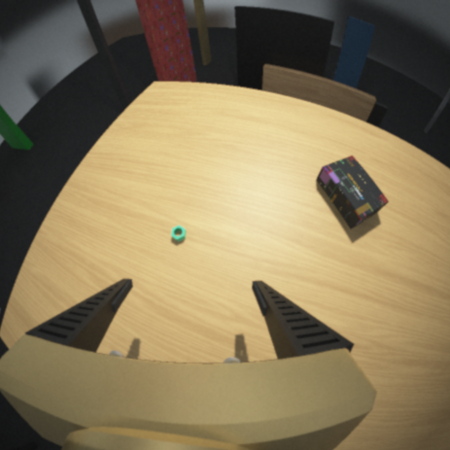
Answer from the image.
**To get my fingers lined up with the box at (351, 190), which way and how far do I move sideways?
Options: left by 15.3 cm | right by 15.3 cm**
right by 15.3 cm

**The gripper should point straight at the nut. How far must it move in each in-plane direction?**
Left by 1.9 cm, up by 1.7 cm

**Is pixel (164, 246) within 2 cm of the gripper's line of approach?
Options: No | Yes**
No

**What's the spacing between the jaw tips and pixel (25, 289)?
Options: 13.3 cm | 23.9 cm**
23.9 cm

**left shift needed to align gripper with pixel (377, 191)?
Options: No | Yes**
No

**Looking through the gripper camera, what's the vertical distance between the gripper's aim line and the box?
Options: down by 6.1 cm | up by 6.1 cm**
up by 6.1 cm

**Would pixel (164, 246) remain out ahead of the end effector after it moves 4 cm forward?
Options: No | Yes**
Yes

